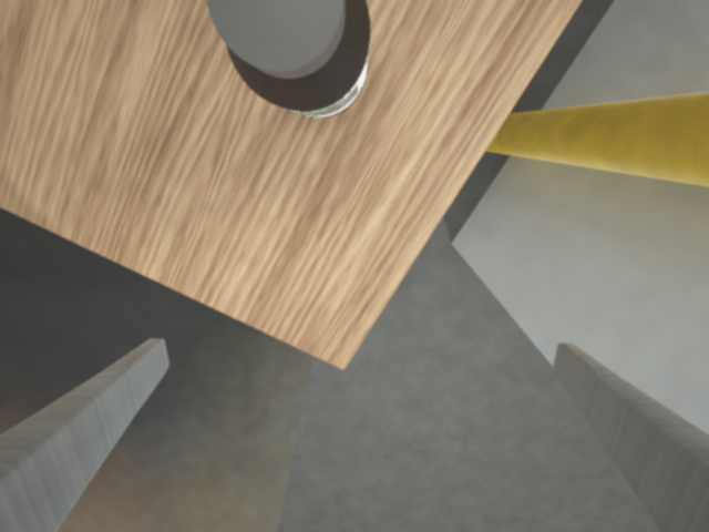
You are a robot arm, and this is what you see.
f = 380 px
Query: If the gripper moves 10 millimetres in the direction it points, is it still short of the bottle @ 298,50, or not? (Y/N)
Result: Y
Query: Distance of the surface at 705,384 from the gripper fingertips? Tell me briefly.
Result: 426 millimetres.
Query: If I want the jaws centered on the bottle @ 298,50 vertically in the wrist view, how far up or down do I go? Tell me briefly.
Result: Move 65 millimetres up.
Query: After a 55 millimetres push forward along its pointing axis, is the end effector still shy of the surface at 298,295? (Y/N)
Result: Y
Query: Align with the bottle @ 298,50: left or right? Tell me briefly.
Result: Confirmed: left.
